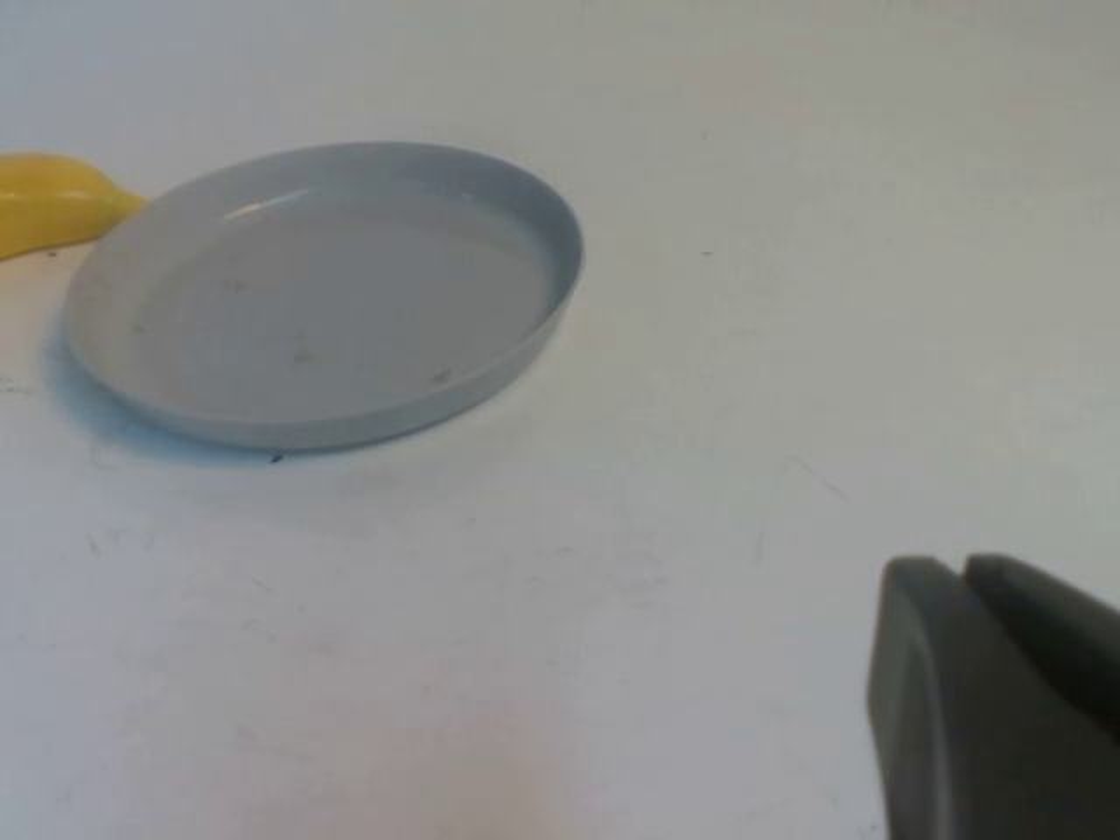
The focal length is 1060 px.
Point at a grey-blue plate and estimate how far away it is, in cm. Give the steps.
Location: (333, 289)
Edges: (63, 327), (580, 269)
Apparent size = √((580 - 63)² + (327 - 269)²) = 520 px
Actual size ≈ 19.1 cm
Depth = focal length · actual size / apparent size = 1060 · 19.1 / 520 = 38.9 cm
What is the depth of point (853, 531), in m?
0.32
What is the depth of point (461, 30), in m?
0.64
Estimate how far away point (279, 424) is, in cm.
34.3
